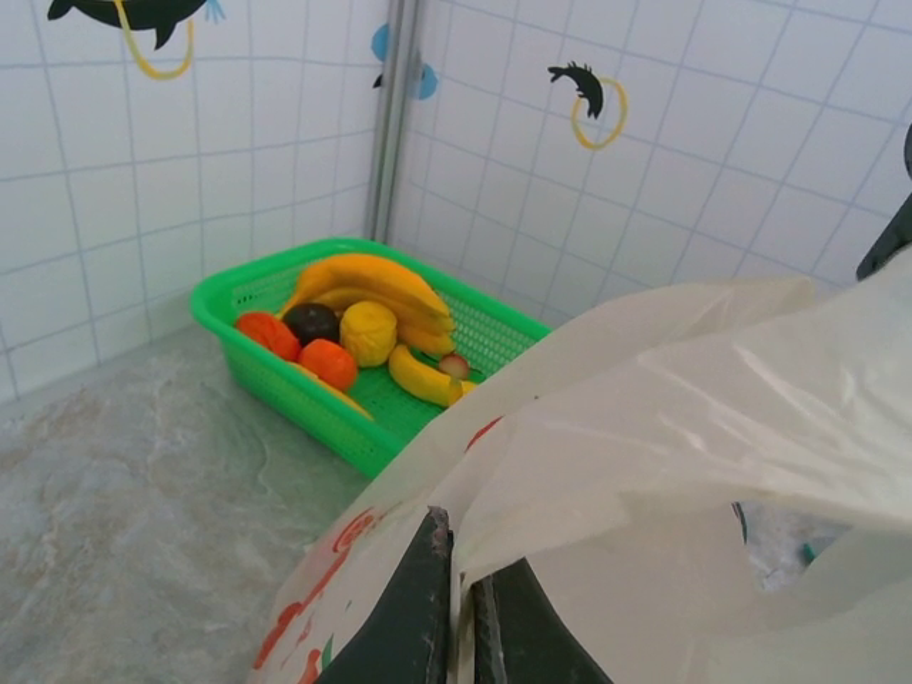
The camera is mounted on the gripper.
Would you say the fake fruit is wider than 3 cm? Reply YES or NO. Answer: YES
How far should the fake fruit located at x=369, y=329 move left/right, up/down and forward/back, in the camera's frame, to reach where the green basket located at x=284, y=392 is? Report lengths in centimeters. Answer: left: 6.4 cm / down: 6.0 cm / back: 9.9 cm
